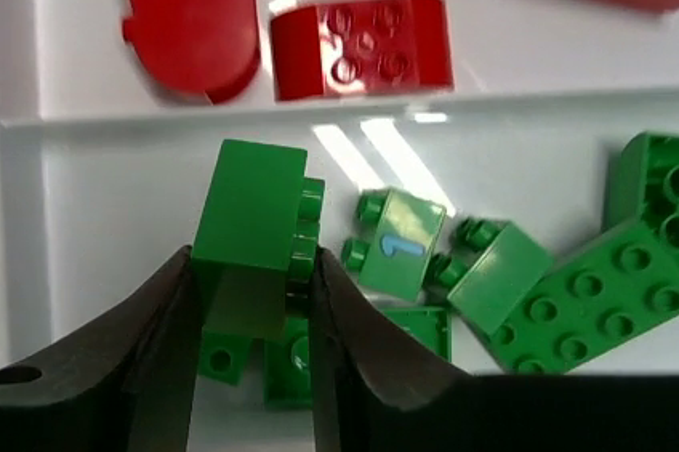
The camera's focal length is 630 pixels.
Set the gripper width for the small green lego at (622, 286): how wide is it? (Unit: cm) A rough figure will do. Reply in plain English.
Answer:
The span of the small green lego at (622, 286) from edge to edge is 3 cm.
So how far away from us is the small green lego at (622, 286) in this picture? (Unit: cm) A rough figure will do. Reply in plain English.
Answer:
The depth of the small green lego at (622, 286) is 20 cm.
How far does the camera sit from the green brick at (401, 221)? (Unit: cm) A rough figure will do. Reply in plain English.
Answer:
The estimated depth of the green brick at (401, 221) from the camera is 19 cm.
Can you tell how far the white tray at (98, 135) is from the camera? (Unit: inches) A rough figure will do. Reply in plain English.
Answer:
From where the picture was taken, the white tray at (98, 135) is about 9 in away.
